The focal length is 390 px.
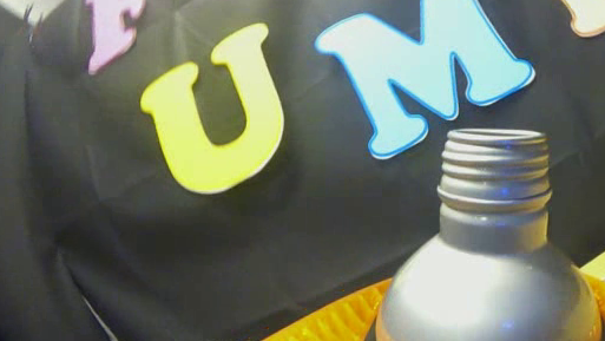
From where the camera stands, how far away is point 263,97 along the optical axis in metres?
0.703

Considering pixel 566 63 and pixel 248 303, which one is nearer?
pixel 566 63

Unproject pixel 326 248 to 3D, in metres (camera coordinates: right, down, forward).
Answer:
(0.032, 0.147, 0.647)

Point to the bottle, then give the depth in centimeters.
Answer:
(486, 323), 8.0 centimeters

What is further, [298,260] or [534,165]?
[298,260]

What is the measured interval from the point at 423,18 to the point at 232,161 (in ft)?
1.499

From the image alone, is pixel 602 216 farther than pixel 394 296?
Yes

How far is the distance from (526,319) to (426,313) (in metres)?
0.026

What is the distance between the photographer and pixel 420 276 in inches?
3.91

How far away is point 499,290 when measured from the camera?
82 millimetres

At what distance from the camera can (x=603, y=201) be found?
1.659 feet

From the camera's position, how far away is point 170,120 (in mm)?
764

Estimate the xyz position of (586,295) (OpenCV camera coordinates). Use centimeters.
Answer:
(7.3, 4.4, 8.1)

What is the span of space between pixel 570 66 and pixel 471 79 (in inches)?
7.61

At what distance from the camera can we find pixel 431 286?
0.095 metres

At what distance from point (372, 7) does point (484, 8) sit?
0.705ft

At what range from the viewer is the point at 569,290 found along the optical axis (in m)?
0.080

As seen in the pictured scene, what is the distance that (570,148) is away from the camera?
0.531 m
